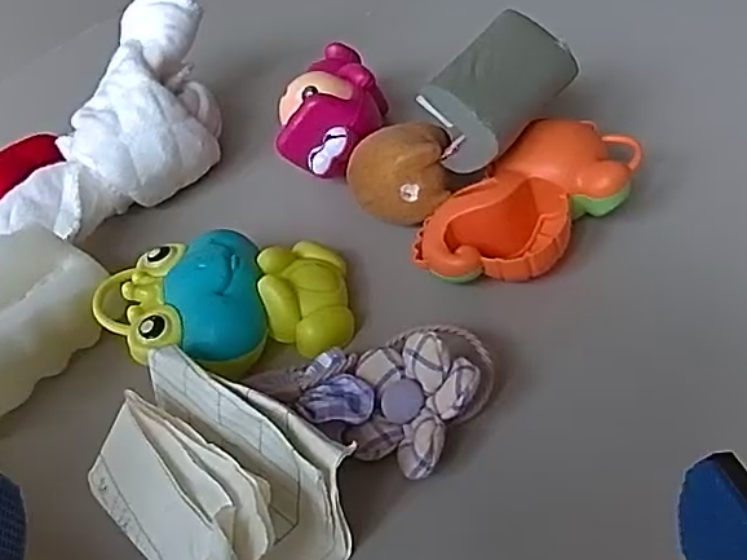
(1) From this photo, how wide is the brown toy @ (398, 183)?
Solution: Approx. 3.4 centimeters
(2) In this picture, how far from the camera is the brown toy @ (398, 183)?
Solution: Approx. 26.3 centimeters
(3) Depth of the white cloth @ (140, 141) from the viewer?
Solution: Approx. 30.2 centimeters
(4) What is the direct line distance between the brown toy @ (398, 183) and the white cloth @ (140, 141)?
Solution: Approx. 10.7 centimeters
